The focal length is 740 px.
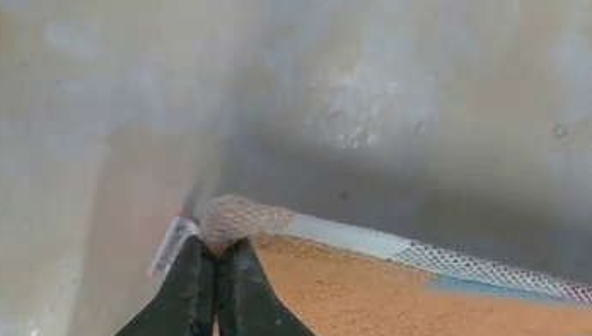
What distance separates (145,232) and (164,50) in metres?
0.046

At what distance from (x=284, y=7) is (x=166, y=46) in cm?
3.0

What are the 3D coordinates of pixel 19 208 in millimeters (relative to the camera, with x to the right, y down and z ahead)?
(-68, 10, 174)

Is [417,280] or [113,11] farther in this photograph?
[417,280]

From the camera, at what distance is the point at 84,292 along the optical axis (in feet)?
0.606

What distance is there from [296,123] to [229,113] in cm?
1.7

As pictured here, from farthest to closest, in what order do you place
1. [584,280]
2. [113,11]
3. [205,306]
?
[584,280] → [113,11] → [205,306]

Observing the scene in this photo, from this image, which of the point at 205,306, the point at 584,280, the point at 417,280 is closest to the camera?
the point at 205,306

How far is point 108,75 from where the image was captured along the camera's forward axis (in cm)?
17.1

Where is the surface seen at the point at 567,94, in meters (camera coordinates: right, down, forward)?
(0.072, -0.020, 0.207)

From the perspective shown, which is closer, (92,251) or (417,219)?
(92,251)

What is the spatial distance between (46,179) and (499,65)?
0.119 meters

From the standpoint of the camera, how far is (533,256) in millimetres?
220

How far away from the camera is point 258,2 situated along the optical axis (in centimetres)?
17.6

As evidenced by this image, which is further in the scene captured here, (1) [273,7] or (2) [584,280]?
(2) [584,280]

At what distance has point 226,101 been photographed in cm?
18.1

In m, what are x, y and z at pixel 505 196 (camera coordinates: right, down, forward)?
(0.057, 0.008, 0.211)

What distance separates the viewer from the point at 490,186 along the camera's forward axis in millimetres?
209

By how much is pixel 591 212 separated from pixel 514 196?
0.026 meters

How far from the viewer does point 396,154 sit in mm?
198

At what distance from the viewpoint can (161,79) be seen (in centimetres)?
17.5

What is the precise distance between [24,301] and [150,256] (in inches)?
1.33

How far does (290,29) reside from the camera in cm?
18.0
